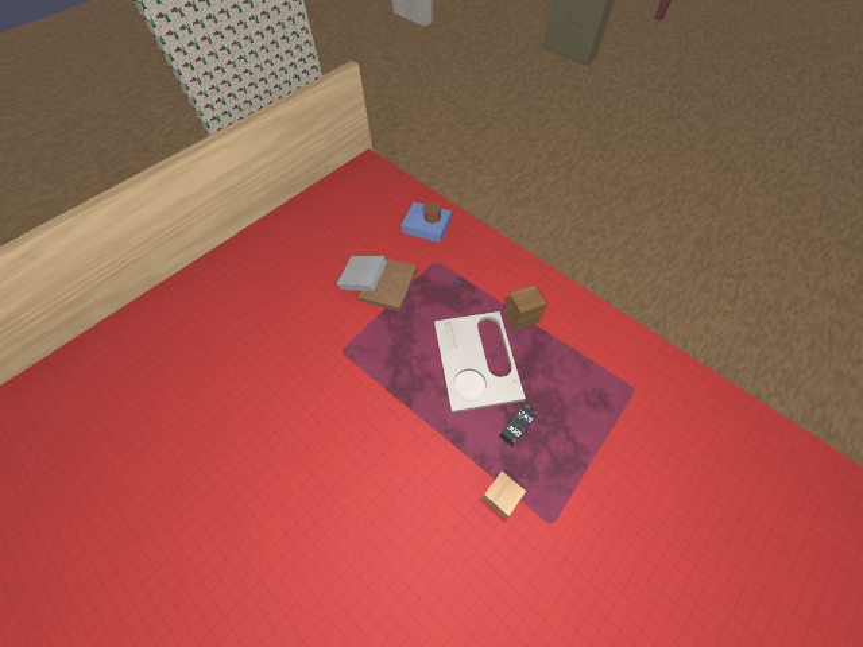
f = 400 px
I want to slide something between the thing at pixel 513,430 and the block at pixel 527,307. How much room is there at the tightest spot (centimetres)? 13.9 centimetres
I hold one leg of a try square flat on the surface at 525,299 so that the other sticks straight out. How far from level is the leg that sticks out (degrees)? 89°
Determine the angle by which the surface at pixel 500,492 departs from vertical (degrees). 90°
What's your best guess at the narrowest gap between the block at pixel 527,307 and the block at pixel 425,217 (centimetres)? 20.4 centimetres
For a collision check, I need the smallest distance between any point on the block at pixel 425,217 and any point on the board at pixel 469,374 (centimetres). 18.7 centimetres
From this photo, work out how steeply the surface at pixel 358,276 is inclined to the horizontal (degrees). 18°
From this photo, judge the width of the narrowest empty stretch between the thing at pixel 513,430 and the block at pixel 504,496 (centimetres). 4.7 centimetres
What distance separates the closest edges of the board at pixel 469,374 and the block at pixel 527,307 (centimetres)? 1.1 centimetres
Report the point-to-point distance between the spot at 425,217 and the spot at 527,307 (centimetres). 29.4 centimetres
